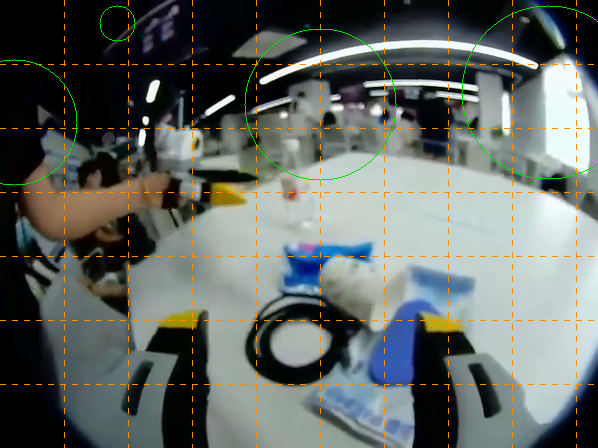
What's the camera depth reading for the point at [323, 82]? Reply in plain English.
In this image, the depth of the point at [323, 82] is roughly 3622 millimeters.
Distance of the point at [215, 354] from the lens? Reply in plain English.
The picture puts the point at [215, 354] at a depth of 182 millimeters.
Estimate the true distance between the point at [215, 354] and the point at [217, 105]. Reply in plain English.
The direct distance between the point at [215, 354] and the point at [217, 105] works out to 5431 millimeters.
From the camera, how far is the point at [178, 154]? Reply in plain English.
The point at [178, 154] has a depth from the camera of 233 millimeters.
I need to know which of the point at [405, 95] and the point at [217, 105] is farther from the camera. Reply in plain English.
From the camera's viewpoint, the farther of the point at [405, 95] and the point at [217, 105] is the point at [217, 105].
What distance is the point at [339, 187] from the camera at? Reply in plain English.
Relative to the camera, the point at [339, 187] sits at a depth of 599 millimeters.
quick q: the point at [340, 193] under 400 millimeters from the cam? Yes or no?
no
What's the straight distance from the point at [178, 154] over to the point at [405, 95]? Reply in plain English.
Between the point at [178, 154] and the point at [405, 95], the distance is 3381 millimeters.
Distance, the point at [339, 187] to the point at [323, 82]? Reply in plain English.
distance from the point at [339, 187] to the point at [323, 82] is roughly 4379 millimeters
